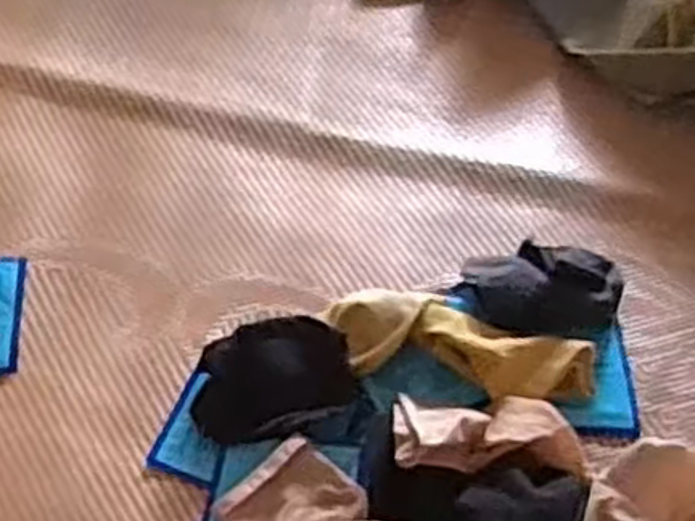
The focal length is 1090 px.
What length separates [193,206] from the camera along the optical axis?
76.4cm

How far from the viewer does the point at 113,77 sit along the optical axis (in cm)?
83.5

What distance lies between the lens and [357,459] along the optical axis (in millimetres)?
638

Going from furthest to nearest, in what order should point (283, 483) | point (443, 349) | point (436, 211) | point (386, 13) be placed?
point (386, 13)
point (436, 211)
point (443, 349)
point (283, 483)

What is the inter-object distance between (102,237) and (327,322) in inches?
6.78

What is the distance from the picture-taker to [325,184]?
0.785 m

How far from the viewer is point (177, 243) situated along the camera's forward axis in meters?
0.744

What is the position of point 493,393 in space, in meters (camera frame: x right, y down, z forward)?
(0.088, 0.080, 0.656)

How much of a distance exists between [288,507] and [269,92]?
347mm

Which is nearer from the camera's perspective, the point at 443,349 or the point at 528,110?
the point at 443,349

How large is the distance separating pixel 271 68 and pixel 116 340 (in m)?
0.269

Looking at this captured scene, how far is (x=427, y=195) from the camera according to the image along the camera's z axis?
78.5 centimetres

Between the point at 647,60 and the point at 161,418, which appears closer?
the point at 161,418

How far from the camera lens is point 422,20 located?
2.929 feet

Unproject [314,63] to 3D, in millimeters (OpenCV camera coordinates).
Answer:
(-25, -153, 857)

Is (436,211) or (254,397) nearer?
(254,397)

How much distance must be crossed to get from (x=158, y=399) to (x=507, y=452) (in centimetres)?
21.5

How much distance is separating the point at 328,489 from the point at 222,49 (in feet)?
1.281

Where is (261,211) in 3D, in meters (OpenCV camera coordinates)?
(-0.060, -0.034, 0.766)

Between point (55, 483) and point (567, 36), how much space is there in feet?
1.674

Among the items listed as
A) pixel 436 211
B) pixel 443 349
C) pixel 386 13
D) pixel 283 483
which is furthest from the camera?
pixel 386 13

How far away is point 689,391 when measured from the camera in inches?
26.99

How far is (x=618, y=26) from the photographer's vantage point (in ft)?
2.782
